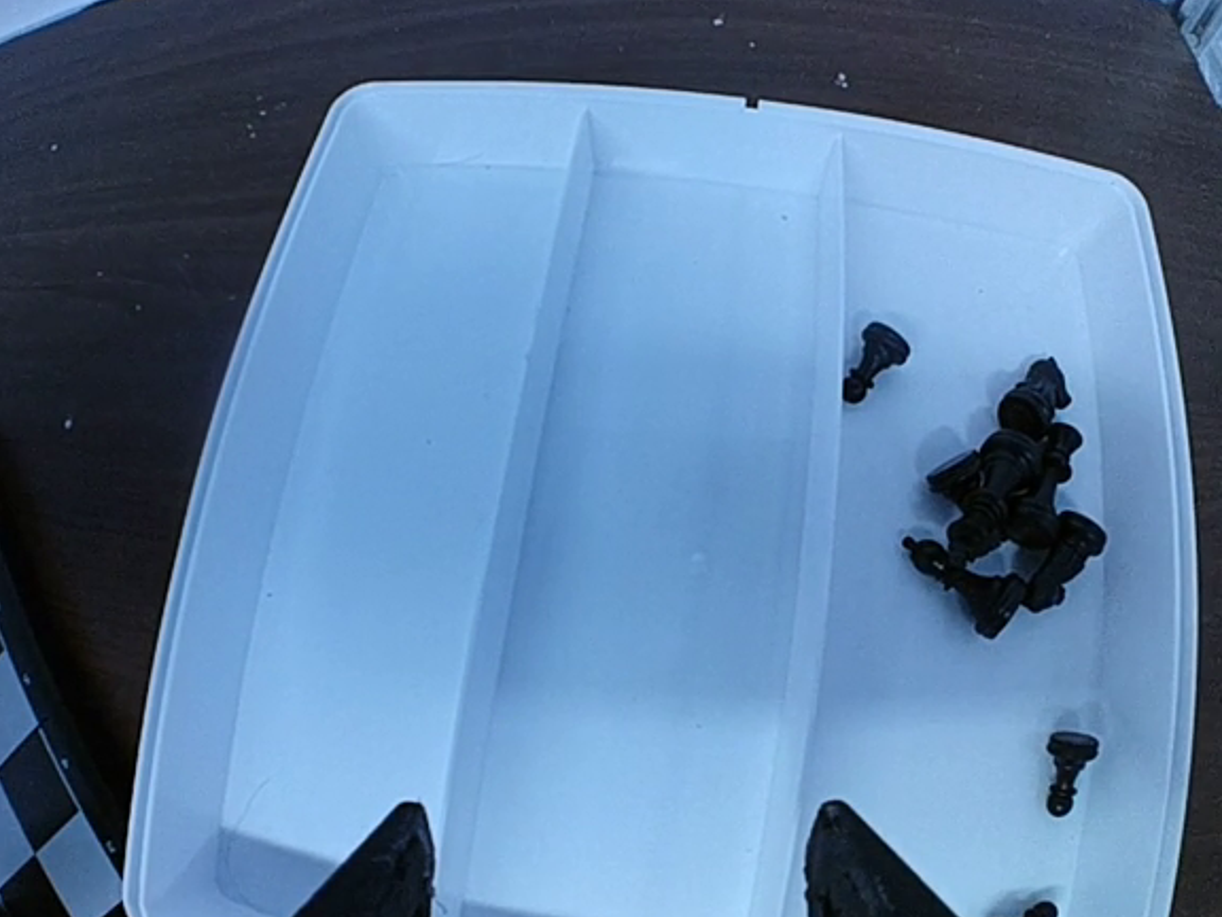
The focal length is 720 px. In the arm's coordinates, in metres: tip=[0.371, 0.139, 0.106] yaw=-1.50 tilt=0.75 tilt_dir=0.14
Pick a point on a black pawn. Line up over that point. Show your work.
Black pawn: at (1072, 750)
Going straight down, the gripper lands at: (644, 777)
Error right in the picture: about 0.122 m
Error up in the picture: about -0.005 m (as if seen from straight overhead; perspective puts the point's pixel above the landing spot)
Picture right, in the arm's axes = (cos(yaw), sin(yaw)) = (cos(-1.50), sin(-1.50)) = (0.071, -0.997)
Picture up, in the arm's axes = (-sin(yaw), cos(yaw)) = (0.997, 0.071)
Move = error right * picture right + error up * picture up = 0.122 * (0.071, -0.997) + (-0.005) * (0.997, 0.071) = (0.004, -0.122) m
Target = tip + move = (0.371, 0.139) + (0.004, -0.122) = (0.375, 0.017) m
Length of the move = sqrt(0.004^2 + (-0.122)^2) = 0.122 m
Already lined up (within 0.02 m)? 0.122 >= 0.02, so no
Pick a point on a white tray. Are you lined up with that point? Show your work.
White tray: at (544, 565)
Going straight down, the gripper lands at: (644, 777)
Error right in the picture: about -0.026 m
Error up in the picture: about 0.059 m
Picture right, in the arm's axes = (cos(yaw), sin(yaw)) = (cos(-1.50), sin(-1.50)) = (0.071, -0.997)
Picture up, in the arm's axes = (-sin(yaw), cos(yaw)) = (0.997, 0.071)
Move = error right * picture right + error up * picture up = -0.026 * (0.071, -0.997) + 0.059 * (0.997, 0.071) = (0.057, 0.030) m
Target = tip + move = (0.371, 0.139) + (0.057, 0.030) = (0.428, 0.169) m
Length of the move = sqrt(0.057^2 + 0.030^2) = 0.064 m
Lined up (within 0.02 m)? 0.064 >= 0.02, so no
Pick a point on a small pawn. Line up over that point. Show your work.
Small pawn: at (1030, 406)
Going straight down, the gripper lands at: (644, 777)
Error right in the picture: about 0.118 m
Error up in the picture: about 0.096 m
Picture right, in the arm's axes = (cos(yaw), sin(yaw)) = (cos(-1.50), sin(-1.50)) = (0.071, -0.997)
Picture up, in the arm's axes = (-sin(yaw), cos(yaw)) = (0.997, 0.071)
Move = error right * picture right + error up * picture up = 0.118 * (0.071, -0.997) + 0.096 * (0.997, 0.071) = (0.104, -0.111) m
Target = tip + move = (0.371, 0.139) + (0.104, -0.111) = (0.475, 0.028) m
Length of the move = sqrt(0.104^2 + (-0.111)^2) = 0.152 m
Already lined up (within 0.02 m)? 0.152 >= 0.02, so no
